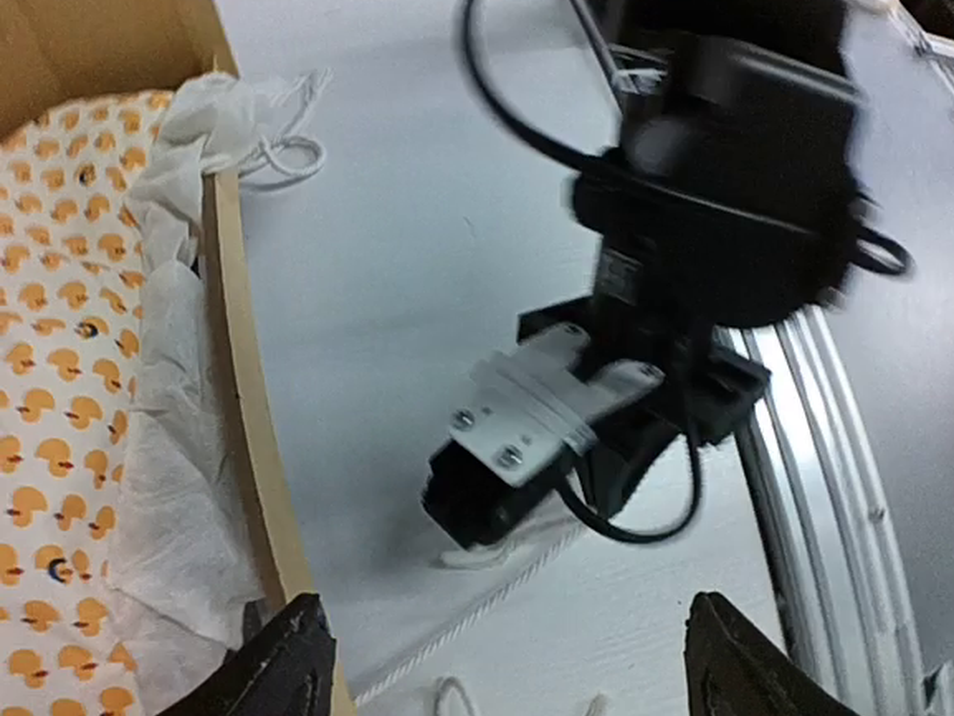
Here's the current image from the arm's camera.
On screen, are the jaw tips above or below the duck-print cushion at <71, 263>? The jaw tips appear below the duck-print cushion at <71, 263> in the shot.
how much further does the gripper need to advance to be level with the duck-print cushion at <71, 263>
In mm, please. I'd say 142 mm.
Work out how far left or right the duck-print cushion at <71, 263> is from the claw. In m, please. About 0.210 m left, I think.
